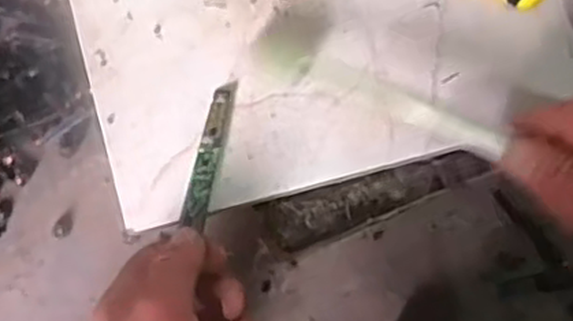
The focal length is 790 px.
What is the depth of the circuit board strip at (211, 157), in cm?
40.0
